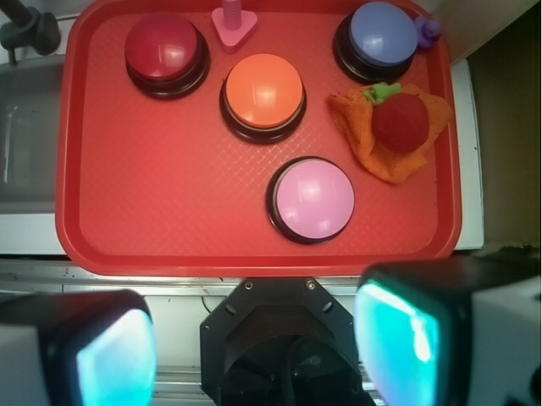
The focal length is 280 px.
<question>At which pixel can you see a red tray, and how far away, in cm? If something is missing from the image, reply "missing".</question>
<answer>[170, 220], 29 centimetres</answer>
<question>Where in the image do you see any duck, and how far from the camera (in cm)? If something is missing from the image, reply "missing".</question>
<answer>missing</answer>
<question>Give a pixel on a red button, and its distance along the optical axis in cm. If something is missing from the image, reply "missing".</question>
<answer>[165, 51], 26 centimetres</answer>
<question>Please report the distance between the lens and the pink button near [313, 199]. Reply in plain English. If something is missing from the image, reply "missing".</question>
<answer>The camera is 26 centimetres from the pink button near [313, 199].</answer>
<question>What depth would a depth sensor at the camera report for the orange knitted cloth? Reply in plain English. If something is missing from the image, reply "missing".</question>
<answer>Close to 27 centimetres.</answer>
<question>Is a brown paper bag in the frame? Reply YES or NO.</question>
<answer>NO</answer>
